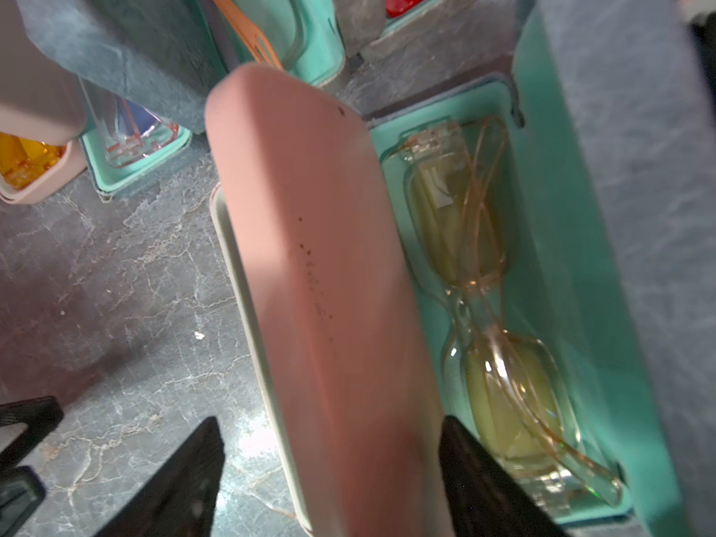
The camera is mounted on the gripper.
Seen from the camera, which is farther off, point <53, 54> or point <195, 108>?
(1) point <195, 108>
(2) point <53, 54>
1
Tell me the distance between the camera and point <300, 293>.
(1) 6.5 cm
(2) 13.3 cm
1
ok so point <555, 488> and point <352, 523>, which one is further away from the camera in this shot
(1) point <352, 523>
(2) point <555, 488>
2
Next, the distance between point <300, 293> and point <53, 54>.
(1) 8.7 cm
(2) 5.3 cm
1
